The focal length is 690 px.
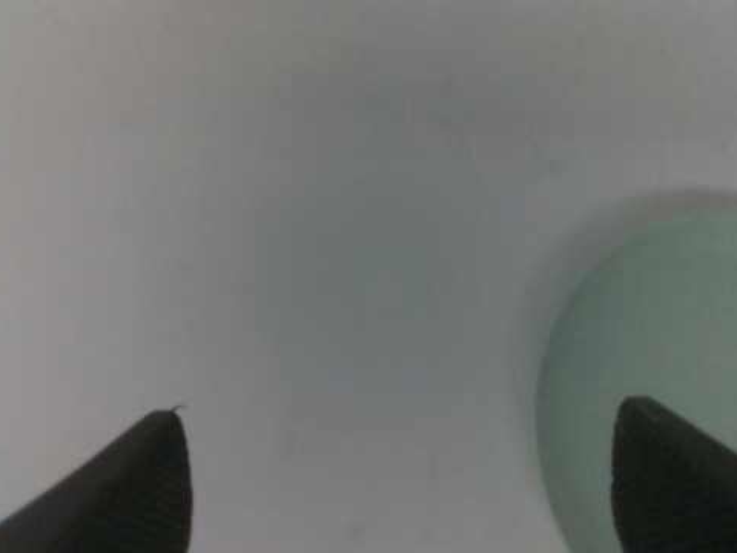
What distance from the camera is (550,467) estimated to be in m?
0.280

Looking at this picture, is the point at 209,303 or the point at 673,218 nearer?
the point at 209,303

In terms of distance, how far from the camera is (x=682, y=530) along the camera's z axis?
93 millimetres

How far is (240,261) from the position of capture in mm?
278

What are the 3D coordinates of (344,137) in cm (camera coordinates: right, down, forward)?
(-1.0, -5.9, 29.7)

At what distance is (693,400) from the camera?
299 millimetres

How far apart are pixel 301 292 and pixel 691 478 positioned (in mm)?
202

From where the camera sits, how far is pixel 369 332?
27.9cm

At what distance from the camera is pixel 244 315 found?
0.273m

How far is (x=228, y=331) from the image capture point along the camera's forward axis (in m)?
0.271

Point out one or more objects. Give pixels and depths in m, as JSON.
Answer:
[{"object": "mint bowl", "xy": [716, 369], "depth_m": 0.305}]

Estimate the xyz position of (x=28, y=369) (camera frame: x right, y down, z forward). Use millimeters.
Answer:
(-123, 34, 255)

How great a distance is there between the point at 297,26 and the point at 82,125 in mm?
99

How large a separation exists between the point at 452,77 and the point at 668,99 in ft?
0.347

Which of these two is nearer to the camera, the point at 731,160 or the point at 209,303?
the point at 209,303

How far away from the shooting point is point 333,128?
29.7cm

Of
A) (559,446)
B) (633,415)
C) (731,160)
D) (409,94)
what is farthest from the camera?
(731,160)

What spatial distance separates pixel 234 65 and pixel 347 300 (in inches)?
4.35
